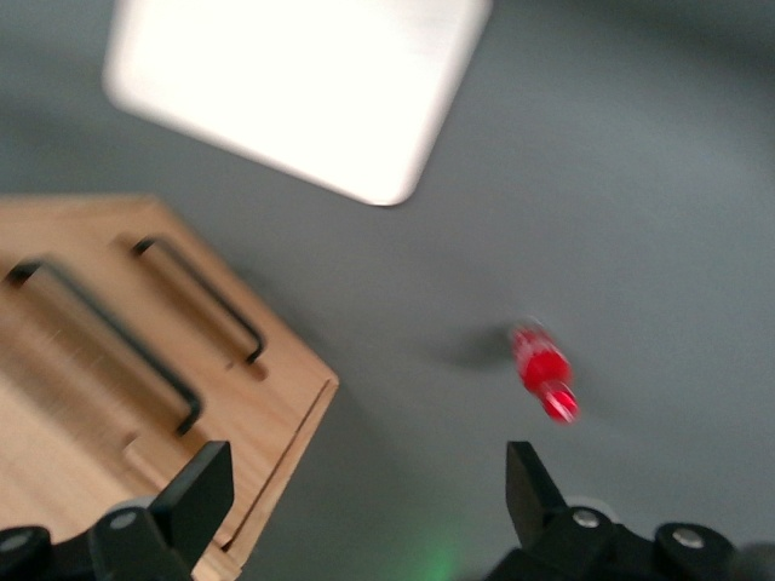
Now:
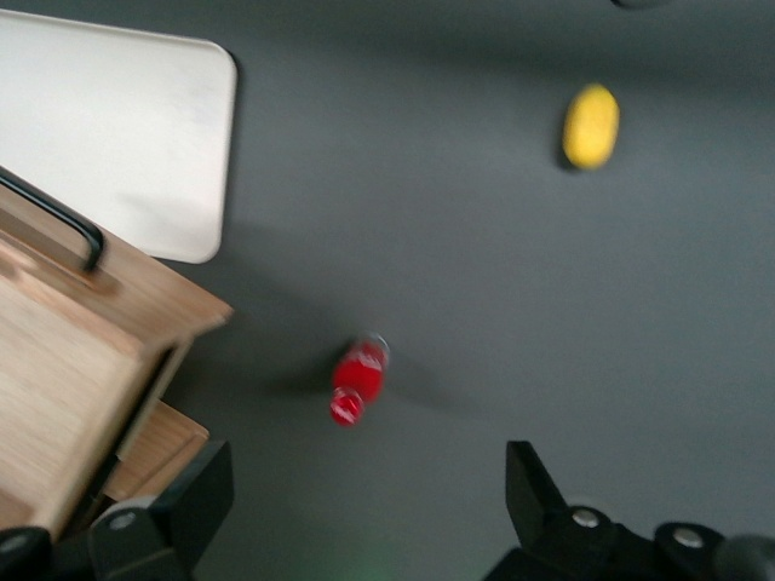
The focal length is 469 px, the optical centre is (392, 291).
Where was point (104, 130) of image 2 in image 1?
[320, 36]
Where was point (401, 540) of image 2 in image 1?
[499, 523]
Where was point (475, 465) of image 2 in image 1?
[596, 470]
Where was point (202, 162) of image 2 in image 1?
[418, 100]
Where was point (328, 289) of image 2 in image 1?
[509, 266]
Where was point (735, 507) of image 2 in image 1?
out of view
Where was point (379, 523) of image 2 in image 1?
[483, 503]
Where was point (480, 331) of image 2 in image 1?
[648, 344]
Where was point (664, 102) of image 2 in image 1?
out of view
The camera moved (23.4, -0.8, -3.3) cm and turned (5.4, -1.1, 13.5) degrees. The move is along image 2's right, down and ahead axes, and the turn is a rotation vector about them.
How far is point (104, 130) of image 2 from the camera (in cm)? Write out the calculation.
Match in image 1: (320, 36)
Lens distortion: small
Without the rotation = (320, 36) rotated by (-5.4, 1.1, -13.5) degrees = (282, 112)
Shift in x = 282 - 104 = 178 px
Pixels from centre = 282 - 392 = -110 px
Depth = (focal length * move right - pixels from centre * move ahead) / shift = (469 * 23.4 - (-110) * (-3.3)) / 178 = (10974.6 - 363) / 178 = 10611.6 / 178 = 59.6 cm
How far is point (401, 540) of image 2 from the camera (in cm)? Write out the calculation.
Match in image 1: (499, 523)
Lens distortion: small
Without the rotation = (499, 523) rotated by (-5.4, 1.1, -13.5) degrees = (574, 547)
Shift in x = 574 - 401 = 173 px
Pixels from centre = 574 - 392 = 182 px
Depth = (focal length * move right - pixels from centre * move ahead) / shift = (469 * 23.4 - 182 * (-3.3)) / 173 = (10974.6 - (-600.6)) / 173 = 11575.2 / 173 = 66.9 cm
